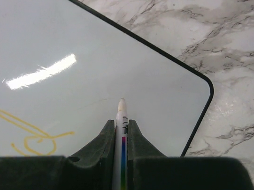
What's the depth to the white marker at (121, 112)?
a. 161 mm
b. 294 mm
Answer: a. 161 mm
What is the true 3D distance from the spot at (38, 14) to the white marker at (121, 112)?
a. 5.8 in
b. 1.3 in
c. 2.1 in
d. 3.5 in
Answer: a. 5.8 in
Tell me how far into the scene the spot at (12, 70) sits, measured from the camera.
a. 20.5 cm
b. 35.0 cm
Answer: a. 20.5 cm
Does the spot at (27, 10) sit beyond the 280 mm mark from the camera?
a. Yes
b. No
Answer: b. No
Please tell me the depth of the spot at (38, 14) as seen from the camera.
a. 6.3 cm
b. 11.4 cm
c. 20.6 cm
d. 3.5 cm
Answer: c. 20.6 cm
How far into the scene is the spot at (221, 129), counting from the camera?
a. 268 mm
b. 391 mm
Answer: a. 268 mm
